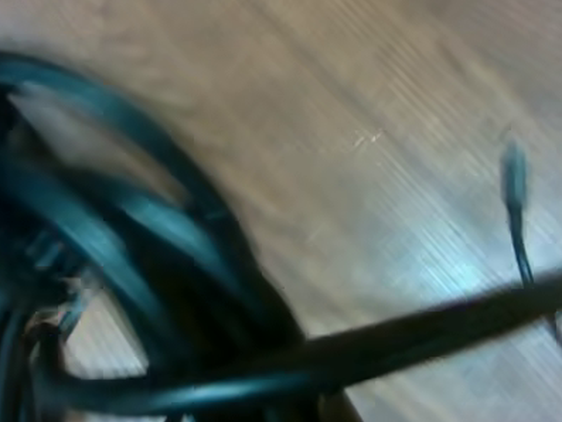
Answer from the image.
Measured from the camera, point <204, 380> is 6.5 centimetres away.
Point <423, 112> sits 29.9 centimetres from the camera.
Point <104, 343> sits 32.0 centimetres from the camera.
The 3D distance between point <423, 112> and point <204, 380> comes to 27.1 centimetres.
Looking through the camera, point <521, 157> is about 27.8 centimetres away.
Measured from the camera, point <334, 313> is 28.6 centimetres away.
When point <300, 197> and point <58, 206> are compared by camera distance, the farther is point <300, 197>.
